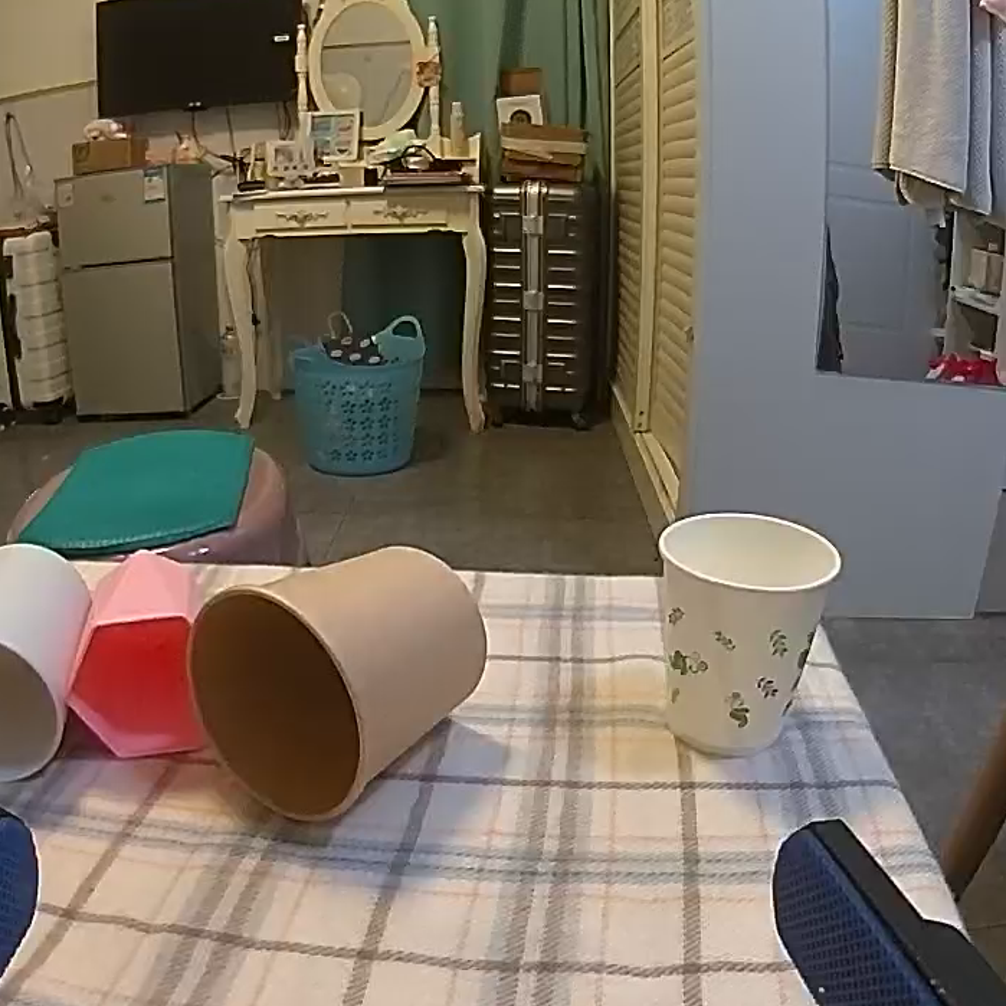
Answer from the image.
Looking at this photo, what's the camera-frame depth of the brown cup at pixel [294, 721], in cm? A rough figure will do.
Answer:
The depth is 36cm.
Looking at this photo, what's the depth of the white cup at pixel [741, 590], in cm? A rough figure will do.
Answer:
The depth is 30cm.
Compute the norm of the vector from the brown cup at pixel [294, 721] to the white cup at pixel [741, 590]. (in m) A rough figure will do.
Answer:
Just about 0.18m.
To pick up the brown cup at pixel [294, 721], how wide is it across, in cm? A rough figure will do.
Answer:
Best guess: 8cm.
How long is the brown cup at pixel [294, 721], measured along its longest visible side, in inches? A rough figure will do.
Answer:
Estimated 5in.
